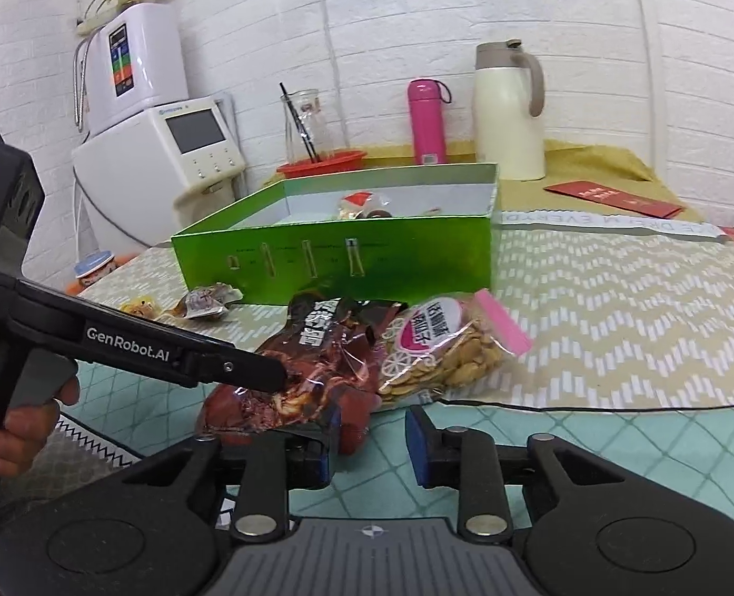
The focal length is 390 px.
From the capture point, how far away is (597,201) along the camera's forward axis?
469mm

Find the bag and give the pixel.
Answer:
(320, 363)

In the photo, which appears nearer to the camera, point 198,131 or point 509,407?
point 509,407

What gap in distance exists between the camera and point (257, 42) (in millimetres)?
774

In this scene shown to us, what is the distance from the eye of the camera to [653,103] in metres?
0.556

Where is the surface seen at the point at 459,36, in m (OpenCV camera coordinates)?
(0.182, -0.529, 0.645)

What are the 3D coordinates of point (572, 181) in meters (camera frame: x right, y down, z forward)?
(0.343, -0.199, 0.577)

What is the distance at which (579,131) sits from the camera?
0.653 meters

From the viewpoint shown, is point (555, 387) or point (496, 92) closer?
point (555, 387)

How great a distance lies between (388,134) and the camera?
2.623 feet

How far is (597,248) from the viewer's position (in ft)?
1.079

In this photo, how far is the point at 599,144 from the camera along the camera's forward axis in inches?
25.49

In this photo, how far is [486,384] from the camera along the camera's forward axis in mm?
198

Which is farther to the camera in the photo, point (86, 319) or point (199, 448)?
point (86, 319)

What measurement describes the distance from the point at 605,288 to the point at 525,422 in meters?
0.159

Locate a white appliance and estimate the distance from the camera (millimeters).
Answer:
(161, 158), 727 millimeters

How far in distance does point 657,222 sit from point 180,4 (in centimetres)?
118.7

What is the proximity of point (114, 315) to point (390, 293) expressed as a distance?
19.2 centimetres

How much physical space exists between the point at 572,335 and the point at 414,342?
107 millimetres
